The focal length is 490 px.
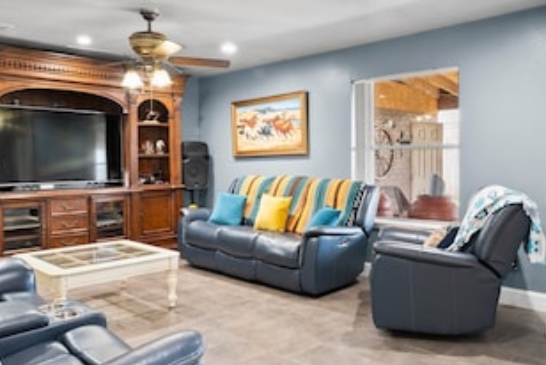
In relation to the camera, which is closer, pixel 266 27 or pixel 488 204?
pixel 488 204

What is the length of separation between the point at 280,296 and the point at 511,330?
1.92m

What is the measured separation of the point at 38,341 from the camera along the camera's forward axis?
89.0 inches

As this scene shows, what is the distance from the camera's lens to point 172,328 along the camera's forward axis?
3.67m

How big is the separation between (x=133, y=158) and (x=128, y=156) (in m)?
0.07

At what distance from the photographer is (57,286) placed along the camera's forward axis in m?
3.56

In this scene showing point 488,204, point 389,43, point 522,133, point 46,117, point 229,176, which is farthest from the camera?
point 229,176

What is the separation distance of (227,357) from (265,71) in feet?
13.6

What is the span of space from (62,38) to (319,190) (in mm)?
3110

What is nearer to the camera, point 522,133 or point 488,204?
point 488,204

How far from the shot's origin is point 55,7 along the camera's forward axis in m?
4.03

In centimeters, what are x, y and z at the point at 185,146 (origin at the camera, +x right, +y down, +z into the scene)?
(-124, -55, 712)

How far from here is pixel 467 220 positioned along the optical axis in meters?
3.45

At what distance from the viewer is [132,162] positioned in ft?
20.6

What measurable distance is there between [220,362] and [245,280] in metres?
1.96

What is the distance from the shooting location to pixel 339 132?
5.52m

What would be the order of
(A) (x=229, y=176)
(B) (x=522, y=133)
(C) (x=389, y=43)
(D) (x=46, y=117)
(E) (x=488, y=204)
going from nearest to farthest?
(E) (x=488, y=204), (B) (x=522, y=133), (C) (x=389, y=43), (D) (x=46, y=117), (A) (x=229, y=176)

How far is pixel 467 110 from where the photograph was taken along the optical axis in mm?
4366

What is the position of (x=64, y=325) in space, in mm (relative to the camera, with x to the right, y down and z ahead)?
(-935, 640, 2327)

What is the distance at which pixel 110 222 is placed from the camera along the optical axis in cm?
622

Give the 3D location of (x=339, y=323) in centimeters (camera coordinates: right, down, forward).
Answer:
(52, 106, 374)

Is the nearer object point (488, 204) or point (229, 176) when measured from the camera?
point (488, 204)

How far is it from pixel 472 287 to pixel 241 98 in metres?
4.40
